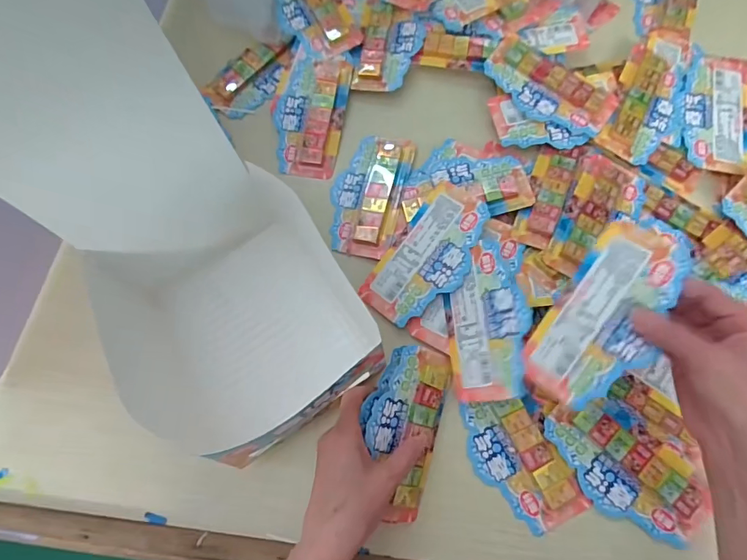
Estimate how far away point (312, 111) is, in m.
0.488
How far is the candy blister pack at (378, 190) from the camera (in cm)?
46.7
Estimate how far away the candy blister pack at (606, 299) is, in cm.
33.8
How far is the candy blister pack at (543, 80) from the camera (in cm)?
47.6
